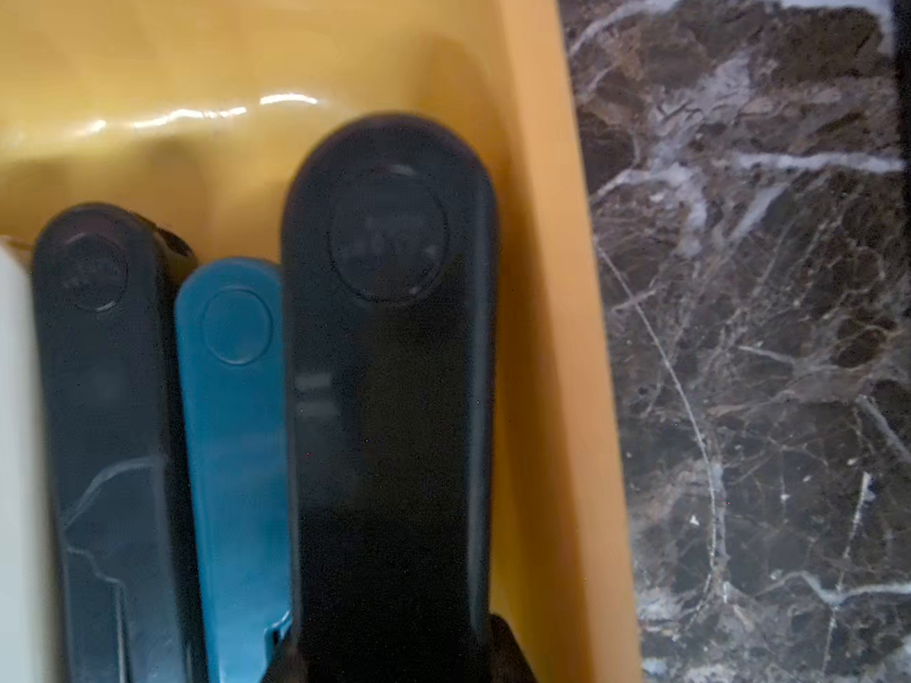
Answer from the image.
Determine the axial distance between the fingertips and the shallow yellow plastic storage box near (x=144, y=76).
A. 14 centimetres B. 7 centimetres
B. 7 centimetres
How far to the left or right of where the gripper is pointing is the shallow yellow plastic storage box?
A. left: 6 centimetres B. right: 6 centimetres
A. left: 6 centimetres
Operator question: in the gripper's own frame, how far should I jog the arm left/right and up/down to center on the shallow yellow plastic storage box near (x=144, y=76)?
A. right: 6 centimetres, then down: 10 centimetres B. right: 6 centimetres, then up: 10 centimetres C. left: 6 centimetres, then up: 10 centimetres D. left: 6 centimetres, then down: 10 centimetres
C. left: 6 centimetres, then up: 10 centimetres
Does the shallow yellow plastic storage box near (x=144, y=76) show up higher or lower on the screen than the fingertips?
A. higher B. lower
A. higher
